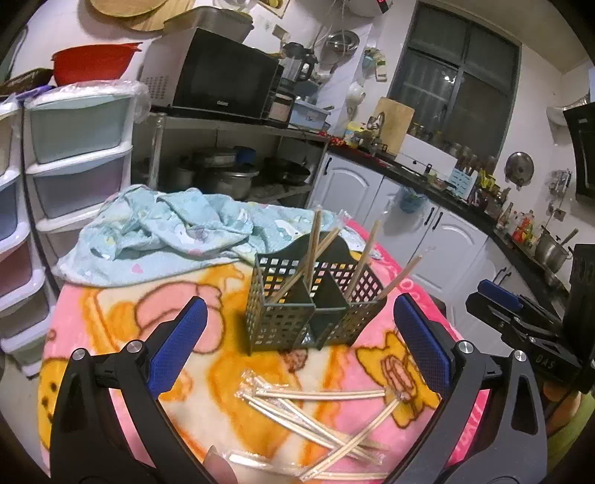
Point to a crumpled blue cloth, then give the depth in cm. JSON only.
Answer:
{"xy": [167, 231], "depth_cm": 39.0}

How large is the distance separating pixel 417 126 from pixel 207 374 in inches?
83.42

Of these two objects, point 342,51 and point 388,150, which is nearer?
point 342,51

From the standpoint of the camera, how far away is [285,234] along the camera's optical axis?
0.54 m

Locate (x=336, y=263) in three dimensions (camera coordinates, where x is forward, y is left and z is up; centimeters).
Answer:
(33.3, -5.8, -3.8)

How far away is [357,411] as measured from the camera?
23.9 centimetres

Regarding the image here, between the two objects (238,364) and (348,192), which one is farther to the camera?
(348,192)

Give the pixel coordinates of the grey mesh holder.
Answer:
(294, 309)

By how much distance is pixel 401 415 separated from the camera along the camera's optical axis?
0.777ft

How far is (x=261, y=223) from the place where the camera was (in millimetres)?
513

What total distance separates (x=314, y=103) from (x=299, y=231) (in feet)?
3.46

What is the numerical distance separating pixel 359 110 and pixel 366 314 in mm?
1969

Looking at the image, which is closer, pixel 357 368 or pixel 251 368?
pixel 251 368

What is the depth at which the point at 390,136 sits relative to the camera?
66.45 inches

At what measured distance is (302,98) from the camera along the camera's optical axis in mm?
1160

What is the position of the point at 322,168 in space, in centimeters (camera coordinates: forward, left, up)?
(153.7, -17.7, 47.9)

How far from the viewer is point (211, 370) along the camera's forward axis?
24.0 centimetres

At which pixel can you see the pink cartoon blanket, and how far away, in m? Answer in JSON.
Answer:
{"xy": [123, 309], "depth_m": 0.254}

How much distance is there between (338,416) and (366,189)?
1388 mm

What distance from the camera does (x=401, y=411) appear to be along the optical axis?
24.3cm
